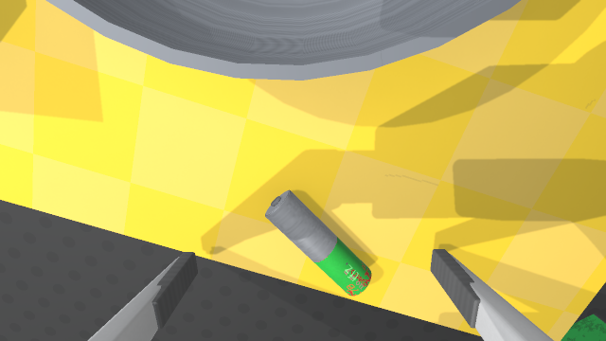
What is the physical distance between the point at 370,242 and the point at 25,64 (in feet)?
0.507

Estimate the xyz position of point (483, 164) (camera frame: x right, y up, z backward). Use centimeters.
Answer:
(7.2, 0.2, -10.4)

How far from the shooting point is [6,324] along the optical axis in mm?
138

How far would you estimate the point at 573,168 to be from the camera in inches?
4.06

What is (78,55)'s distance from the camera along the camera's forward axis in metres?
0.097

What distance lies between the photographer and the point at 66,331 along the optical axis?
138 millimetres

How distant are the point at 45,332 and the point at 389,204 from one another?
7.50 inches

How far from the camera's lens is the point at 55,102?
4.04 inches

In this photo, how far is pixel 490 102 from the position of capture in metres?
0.097

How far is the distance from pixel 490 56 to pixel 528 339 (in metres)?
0.088

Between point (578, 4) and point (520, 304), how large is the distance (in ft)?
0.406

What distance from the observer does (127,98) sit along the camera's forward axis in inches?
3.98

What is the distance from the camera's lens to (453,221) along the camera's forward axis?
111 mm

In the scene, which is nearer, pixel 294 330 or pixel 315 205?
pixel 315 205

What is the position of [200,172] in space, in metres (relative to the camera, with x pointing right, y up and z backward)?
(-0.043, -0.001, -0.109)

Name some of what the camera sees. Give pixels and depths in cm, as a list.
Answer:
- battery (318, 242): 10.0 cm
